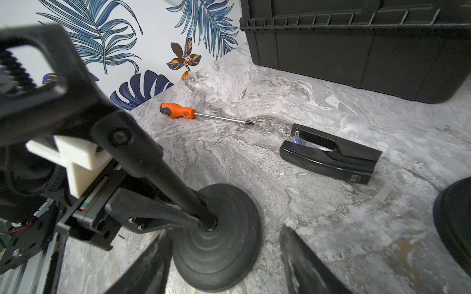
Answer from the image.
With the camera held level facing south, which way from centre lies the black stapler, west or east?
a) west
b) east
a) west
Is the black stapler in the direction the gripper goes when it moves left in the camera image?
a) yes
b) no
b) no
